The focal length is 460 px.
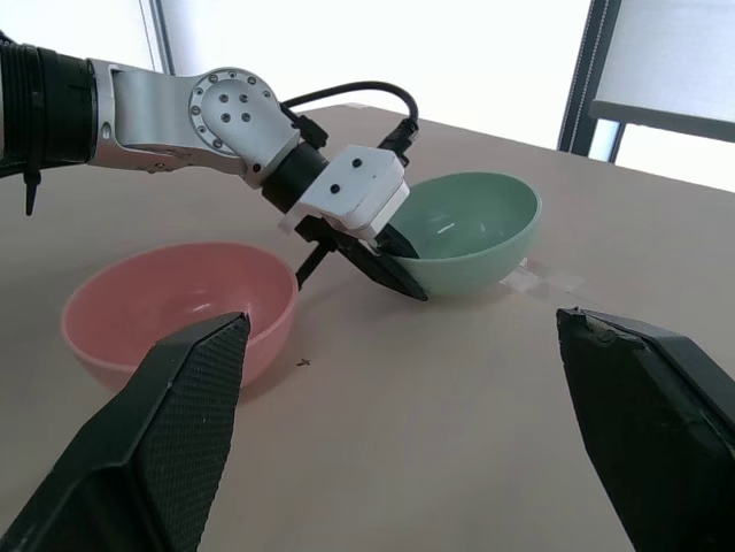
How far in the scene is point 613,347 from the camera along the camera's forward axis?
77 mm

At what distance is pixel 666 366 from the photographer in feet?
0.23

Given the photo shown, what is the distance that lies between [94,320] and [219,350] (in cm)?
22.2

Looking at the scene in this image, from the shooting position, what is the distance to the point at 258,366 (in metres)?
0.26

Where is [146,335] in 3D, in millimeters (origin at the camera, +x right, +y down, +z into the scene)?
(-138, 38, 294)

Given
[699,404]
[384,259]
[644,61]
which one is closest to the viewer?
[699,404]

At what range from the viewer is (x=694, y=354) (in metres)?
0.07

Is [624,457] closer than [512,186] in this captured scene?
Yes

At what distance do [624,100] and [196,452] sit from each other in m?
0.96

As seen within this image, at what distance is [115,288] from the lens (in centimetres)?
28.6

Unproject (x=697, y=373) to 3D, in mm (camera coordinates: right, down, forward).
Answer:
(51, 14, 67)

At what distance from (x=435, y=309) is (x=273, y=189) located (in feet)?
0.48

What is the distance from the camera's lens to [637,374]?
71 mm

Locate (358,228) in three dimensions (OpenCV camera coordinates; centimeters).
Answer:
(0.0, -2.8, 25.9)

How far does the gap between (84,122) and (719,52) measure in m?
0.90

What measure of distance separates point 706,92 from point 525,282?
64.5cm

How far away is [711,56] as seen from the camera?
2.344 feet

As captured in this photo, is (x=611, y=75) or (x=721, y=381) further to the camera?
(x=611, y=75)

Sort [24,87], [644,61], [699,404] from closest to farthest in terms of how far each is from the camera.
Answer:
1. [699,404]
2. [24,87]
3. [644,61]

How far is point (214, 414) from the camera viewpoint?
79 mm

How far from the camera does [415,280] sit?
0.32m

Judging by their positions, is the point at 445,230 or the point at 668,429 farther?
the point at 445,230

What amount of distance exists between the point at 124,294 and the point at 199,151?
0.10 meters
